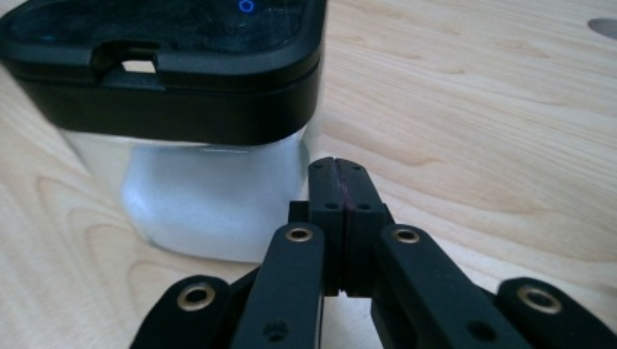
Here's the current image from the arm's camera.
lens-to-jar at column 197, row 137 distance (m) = 0.07
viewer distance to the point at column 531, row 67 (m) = 0.23
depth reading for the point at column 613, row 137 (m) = 0.18
